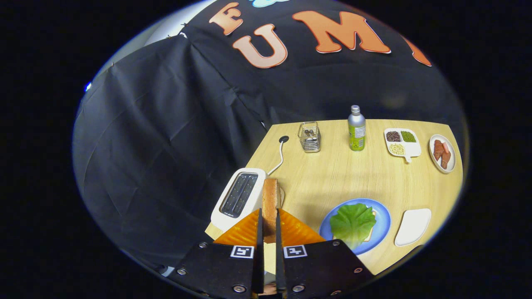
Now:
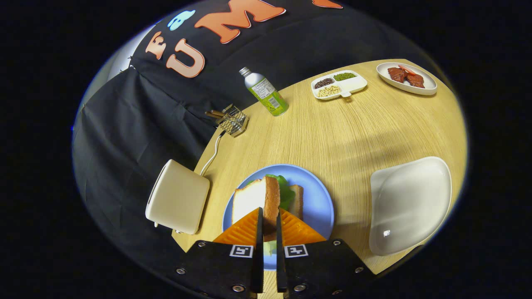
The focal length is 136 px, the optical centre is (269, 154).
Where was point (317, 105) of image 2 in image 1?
[387, 156]
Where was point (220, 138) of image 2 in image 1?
[283, 145]
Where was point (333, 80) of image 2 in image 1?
[401, 138]
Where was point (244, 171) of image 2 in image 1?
[327, 193]
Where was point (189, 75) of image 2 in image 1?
[258, 65]
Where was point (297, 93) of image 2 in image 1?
[370, 134]
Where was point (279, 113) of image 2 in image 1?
[357, 149]
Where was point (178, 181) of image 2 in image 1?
hidden
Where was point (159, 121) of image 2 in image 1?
[203, 100]
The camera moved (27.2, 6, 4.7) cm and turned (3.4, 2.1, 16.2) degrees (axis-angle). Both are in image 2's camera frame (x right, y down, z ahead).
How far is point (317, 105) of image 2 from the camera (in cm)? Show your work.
In image 1: (387, 156)
Lens distortion: too large to triangulate
Depth ≈ 32.6 cm
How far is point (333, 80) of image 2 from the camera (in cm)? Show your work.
In image 1: (401, 138)
Lens distortion: too large to triangulate
Depth ≈ 32.4 cm
